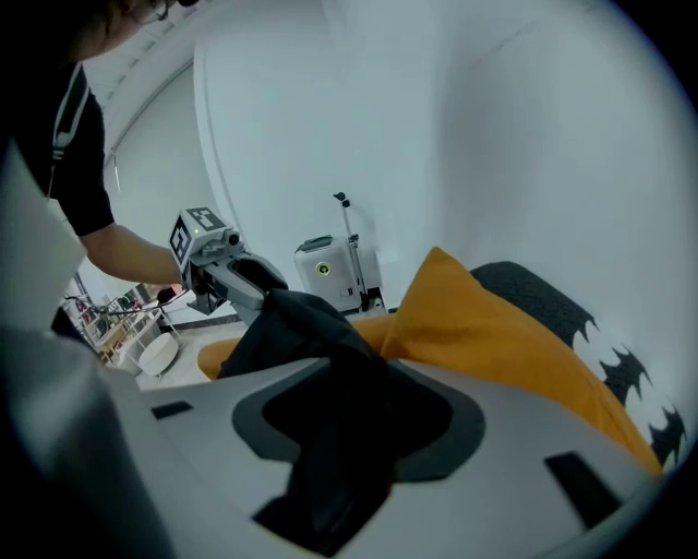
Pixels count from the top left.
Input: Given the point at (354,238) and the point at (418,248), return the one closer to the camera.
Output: point at (418,248)
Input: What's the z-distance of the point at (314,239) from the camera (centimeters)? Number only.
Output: 95.4
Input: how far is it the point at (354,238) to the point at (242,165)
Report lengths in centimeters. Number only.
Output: 83.9
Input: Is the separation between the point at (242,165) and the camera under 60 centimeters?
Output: no
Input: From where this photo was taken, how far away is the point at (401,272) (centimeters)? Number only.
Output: 87.4
